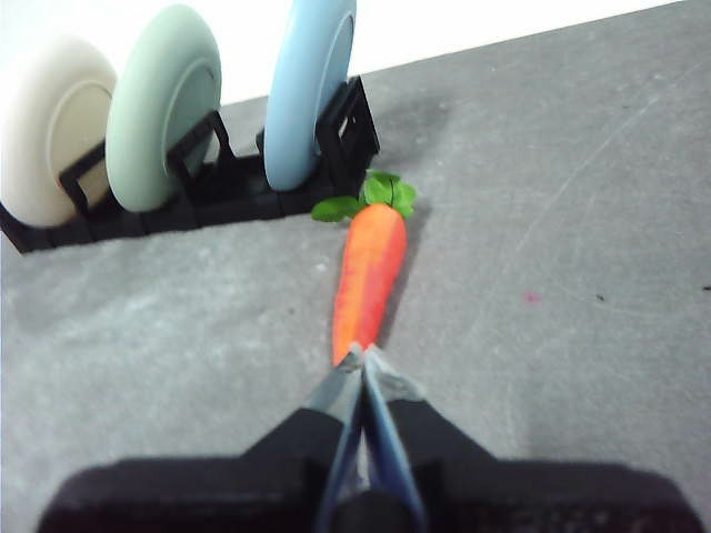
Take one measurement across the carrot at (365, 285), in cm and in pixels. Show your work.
Actual span ≈ 3.3 cm
Edges: (340, 280), (390, 291)
Span in pixels = √((390 − 340)² + (291 − 280)²) = 51 px
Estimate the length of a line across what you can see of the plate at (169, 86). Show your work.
Actual span ≈ 17.2 cm
Edges: (115, 197), (204, 22)
Span in pixels = √((204 − 115)² + (197 − 22)²) = 196 px
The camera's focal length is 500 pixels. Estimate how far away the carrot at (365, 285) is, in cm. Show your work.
Depth = focal length × actual span ÷ span in pixels = 500 × 3.3 ÷ 51 = 32.4 cm
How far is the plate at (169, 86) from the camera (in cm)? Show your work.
Depth = focal length × actual span ÷ span in pixels = 500 × 17.2 ÷ 196 = 43.9 cm
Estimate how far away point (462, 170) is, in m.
0.441
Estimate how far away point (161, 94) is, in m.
0.404
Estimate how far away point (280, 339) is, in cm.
33.0
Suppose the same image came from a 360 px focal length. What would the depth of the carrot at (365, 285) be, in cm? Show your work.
Depth = focal length × actual span ÷ span in pixels = 360 × 3.3 ÷ 51 = 23.3 cm
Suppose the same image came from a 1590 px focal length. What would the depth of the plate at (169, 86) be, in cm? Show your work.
Depth = focal length × actual span ÷ span in pixels = 1590 × 17.2 ÷ 196 = 139.5 cm
